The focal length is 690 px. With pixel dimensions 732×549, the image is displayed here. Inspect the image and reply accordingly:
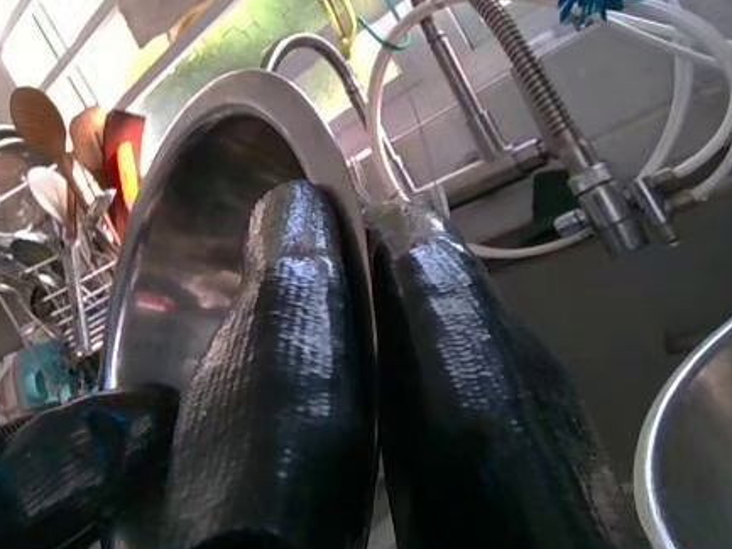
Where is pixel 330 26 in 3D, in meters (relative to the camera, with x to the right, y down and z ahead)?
(-0.034, -0.233, 0.620)

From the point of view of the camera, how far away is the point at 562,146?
0.391 metres

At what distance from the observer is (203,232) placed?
0.580ft

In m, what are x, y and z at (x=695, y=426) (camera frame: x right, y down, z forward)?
(0.087, 0.040, 0.189)

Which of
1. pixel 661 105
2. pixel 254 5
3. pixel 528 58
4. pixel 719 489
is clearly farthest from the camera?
pixel 254 5

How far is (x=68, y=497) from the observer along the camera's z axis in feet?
0.444

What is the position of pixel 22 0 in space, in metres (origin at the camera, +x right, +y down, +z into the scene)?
(-0.493, -0.393, 0.909)

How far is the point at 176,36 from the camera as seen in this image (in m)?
0.749

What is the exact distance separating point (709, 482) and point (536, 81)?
0.268 m

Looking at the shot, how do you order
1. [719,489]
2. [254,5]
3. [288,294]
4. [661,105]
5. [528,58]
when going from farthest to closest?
[254,5] > [661,105] > [528,58] > [719,489] > [288,294]

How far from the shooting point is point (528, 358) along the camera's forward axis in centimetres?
6.5

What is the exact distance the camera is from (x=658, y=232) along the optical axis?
0.376m

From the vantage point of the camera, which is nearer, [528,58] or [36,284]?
[528,58]

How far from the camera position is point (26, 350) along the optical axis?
79.8cm

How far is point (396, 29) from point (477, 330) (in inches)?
20.88

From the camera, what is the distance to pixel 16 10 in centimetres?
92.4

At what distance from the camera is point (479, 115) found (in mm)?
545

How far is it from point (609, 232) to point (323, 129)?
0.309 m

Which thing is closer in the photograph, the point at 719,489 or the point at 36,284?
the point at 719,489

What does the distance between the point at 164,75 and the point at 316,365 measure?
2.661ft

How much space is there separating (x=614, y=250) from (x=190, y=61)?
1.852ft

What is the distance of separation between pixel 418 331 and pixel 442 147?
0.570m

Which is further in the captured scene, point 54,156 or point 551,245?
point 54,156
